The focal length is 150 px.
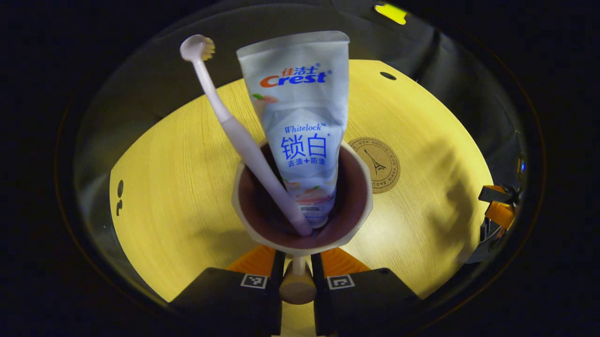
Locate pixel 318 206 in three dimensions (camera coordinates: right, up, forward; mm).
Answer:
(13, -26, 95)

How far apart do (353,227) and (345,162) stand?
0.04 meters

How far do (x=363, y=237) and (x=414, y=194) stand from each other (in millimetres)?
110

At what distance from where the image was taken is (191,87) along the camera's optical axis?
20.9 centimetres

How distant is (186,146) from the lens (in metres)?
0.20

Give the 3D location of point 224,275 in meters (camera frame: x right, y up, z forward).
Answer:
(-0.045, -0.070, 0.061)

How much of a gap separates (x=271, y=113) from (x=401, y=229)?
21.9 centimetres

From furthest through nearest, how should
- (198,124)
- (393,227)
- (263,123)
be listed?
(198,124), (393,227), (263,123)

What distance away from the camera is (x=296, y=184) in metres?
0.08

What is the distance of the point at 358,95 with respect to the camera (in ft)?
0.81

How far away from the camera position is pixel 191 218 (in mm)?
162

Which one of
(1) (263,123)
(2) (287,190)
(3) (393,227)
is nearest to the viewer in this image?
(1) (263,123)

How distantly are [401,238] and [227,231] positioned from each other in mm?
233

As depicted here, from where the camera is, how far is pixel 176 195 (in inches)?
6.80

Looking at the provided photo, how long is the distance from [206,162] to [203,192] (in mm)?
51

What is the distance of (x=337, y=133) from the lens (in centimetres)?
6.6

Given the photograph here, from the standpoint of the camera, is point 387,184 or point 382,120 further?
point 382,120

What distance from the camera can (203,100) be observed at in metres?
0.24

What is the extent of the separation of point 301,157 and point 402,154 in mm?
211

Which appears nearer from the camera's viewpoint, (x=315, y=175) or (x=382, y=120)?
(x=315, y=175)

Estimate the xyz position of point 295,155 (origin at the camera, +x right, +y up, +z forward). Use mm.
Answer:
(-2, 9, 71)

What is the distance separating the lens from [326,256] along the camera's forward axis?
3.88 inches
